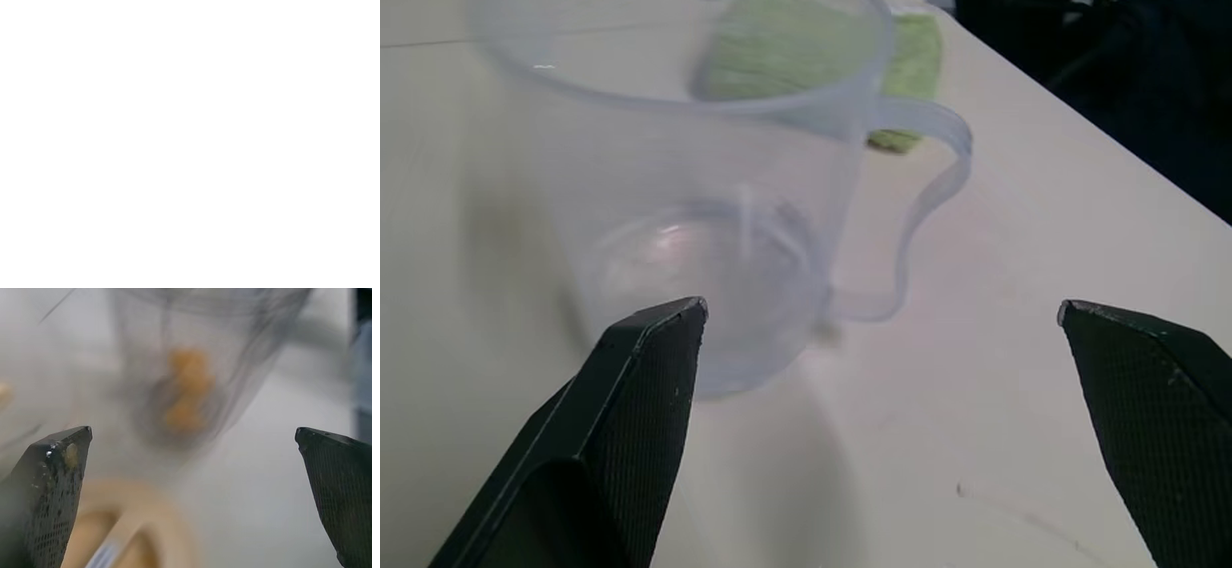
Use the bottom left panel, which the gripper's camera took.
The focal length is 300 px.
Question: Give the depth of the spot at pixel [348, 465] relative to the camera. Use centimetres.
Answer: 7.6

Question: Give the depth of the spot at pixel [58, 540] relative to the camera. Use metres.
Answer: 0.070

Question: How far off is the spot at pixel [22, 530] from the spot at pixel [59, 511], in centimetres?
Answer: 1.7

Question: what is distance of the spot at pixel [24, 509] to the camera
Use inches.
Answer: 2.1

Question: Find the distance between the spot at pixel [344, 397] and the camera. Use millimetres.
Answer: 350

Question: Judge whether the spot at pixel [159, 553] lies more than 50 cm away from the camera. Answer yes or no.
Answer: No

